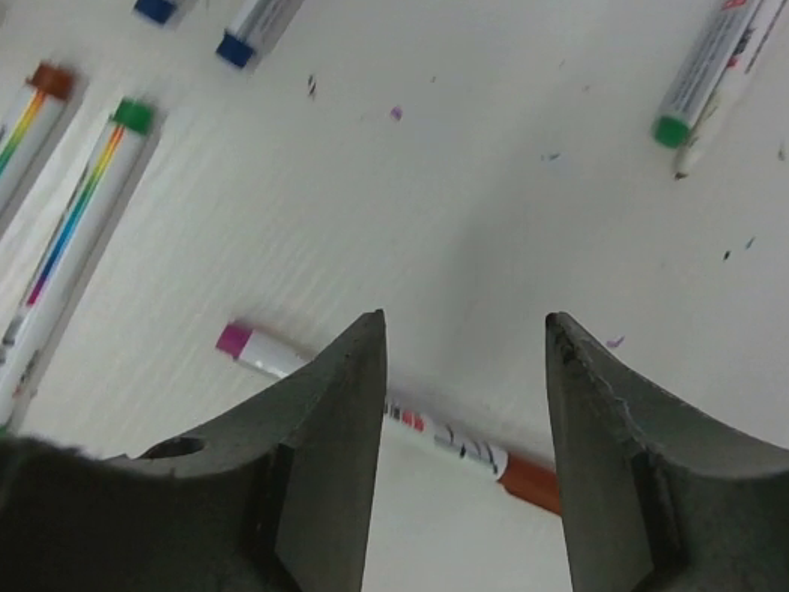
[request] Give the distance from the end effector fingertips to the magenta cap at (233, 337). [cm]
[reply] roughly 8 centimeters
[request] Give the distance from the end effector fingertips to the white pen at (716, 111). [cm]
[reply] roughly 12 centimeters
